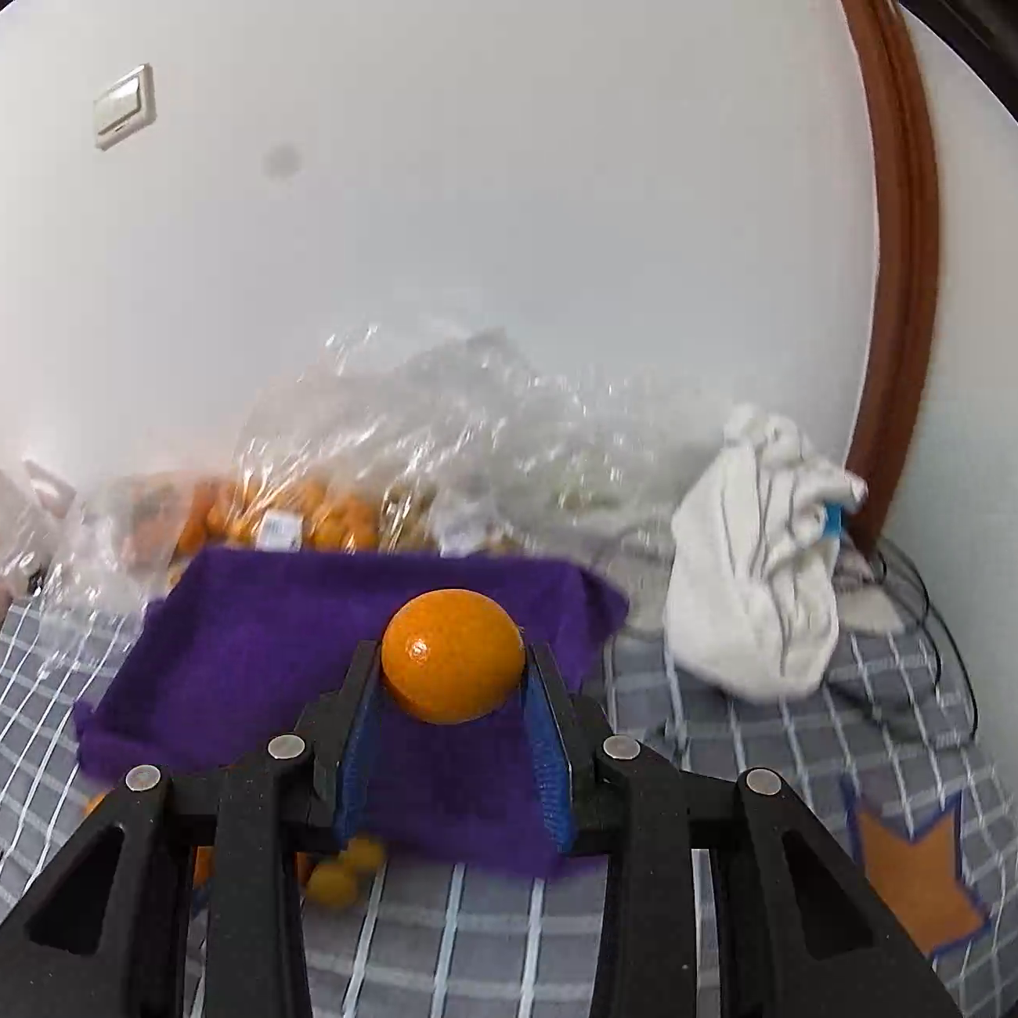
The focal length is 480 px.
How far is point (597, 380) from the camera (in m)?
0.434
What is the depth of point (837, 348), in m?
0.364
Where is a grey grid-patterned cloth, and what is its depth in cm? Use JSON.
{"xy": [450, 941], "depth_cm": 18.0}
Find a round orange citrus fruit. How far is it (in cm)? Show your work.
Pixel: (454, 655)
Opposite edges: (382, 666), (523, 646)
Apparent size = √((523 - 382)² + (666 - 646)²) = 142 px
True size ≈ 3.2 cm
Depth = focal length × true size / apparent size = 480 × 3.2 / 142 = 10.8 cm
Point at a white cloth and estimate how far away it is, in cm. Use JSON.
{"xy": [750, 599], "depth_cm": 25.2}
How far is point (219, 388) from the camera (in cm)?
47.6
